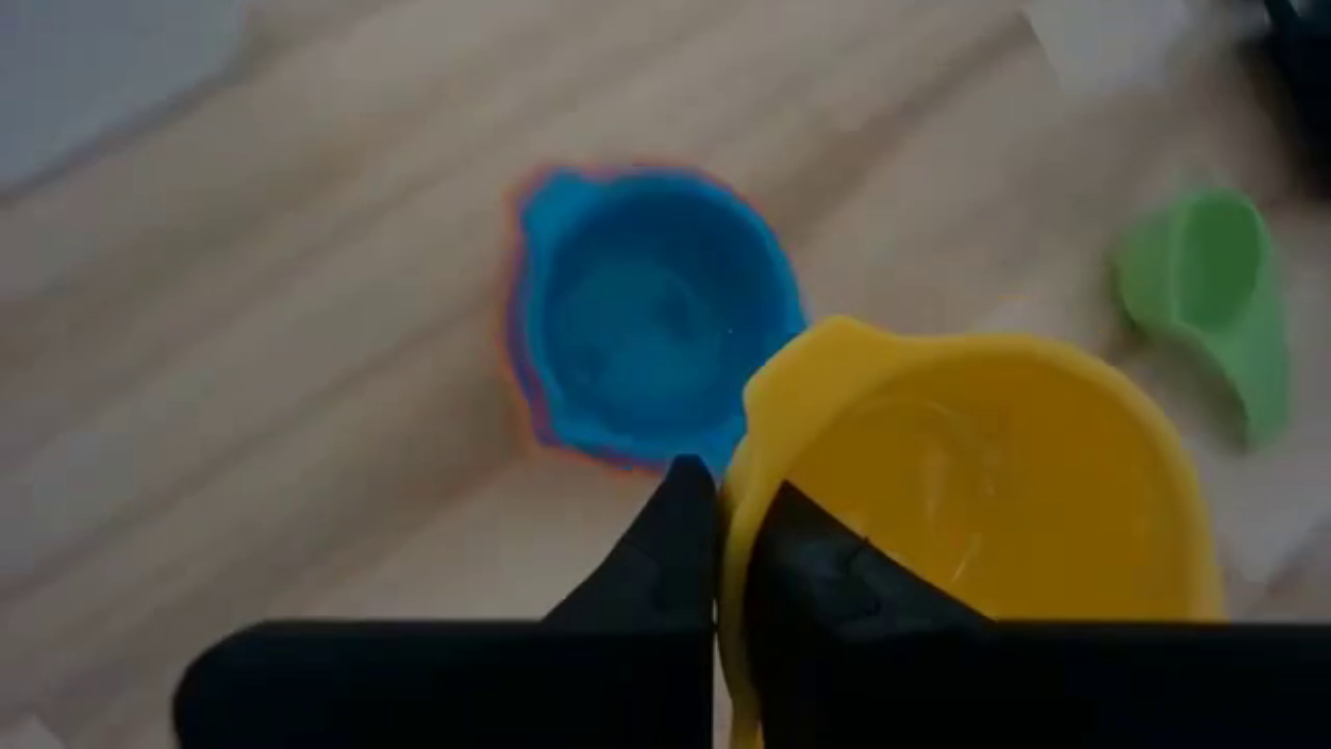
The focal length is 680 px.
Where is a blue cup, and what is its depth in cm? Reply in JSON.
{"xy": [658, 315], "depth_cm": 20.1}
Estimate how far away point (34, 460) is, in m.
0.185
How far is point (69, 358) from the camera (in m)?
0.188
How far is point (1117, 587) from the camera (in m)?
0.107
